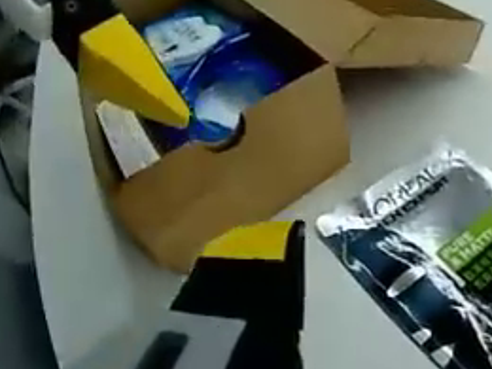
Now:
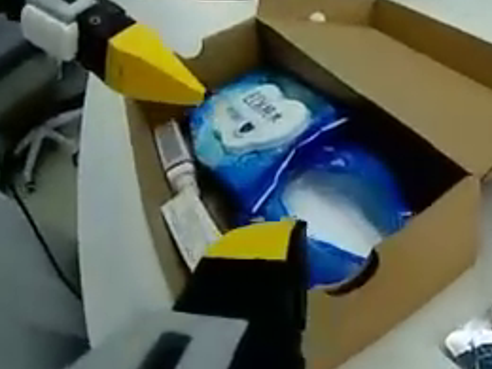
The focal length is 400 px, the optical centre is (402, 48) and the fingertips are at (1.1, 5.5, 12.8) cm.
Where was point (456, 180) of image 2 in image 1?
[315, 68]
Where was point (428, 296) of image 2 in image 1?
[308, 186]
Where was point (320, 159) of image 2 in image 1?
[229, 71]
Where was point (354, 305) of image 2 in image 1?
[224, 163]
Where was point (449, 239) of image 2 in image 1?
[317, 129]
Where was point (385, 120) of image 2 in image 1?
[279, 33]
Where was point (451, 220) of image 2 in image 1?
[316, 110]
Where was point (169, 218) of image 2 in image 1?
[101, 116]
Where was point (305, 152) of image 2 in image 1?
[214, 61]
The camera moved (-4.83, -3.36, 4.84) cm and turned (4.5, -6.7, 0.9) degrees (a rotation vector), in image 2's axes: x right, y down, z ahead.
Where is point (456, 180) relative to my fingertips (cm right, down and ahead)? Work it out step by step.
Same point in image 1: (315, 68)
Lens distortion: small
Corrected for the turn = (315, 68) rotated by (-4.5, 6.7, -0.9) degrees = (363, 100)
Shift in x = 363 − 456 = -93 px
Pixels from centre = 363 − 402 = -39 px
Depth = (focal length × move right − pixels from centre × move ahead) ÷ shift = (400 × (-4.83) − (-39) × 4.84) ÷ (-93) = (-1932 − (-188.76)) ÷ (-93) = -1743.24 ÷ (-93) = 18.7 cm
Right of the camera ≈ 2.6 cm
Down from the camera ≈ 6.5 cm
From the fingertips = (right, down, depth) − fingertips = (2.6, 6.5, 18.7) − (1.1, 5.5, 12.8) = (1.5, 1.0, 5.9) cm
Would closing now pinch that exact spot? no
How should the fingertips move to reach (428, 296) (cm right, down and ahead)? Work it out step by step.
Same point in image 1: (308, 186)
Lens distortion: too large to triangulate
Depth ≈ 20.0 cm
Right of the camera ≈ 1.5 cm
Down from the camera ≈ 14.5 cm
From the fingertips = (right, down, depth) − fingertips = (1.5, 14.5, 20.0) − (1.1, 5.5, 12.8) = (0.4, 9.0, 7.2) cm
Would closing now pinch that exact spot? no
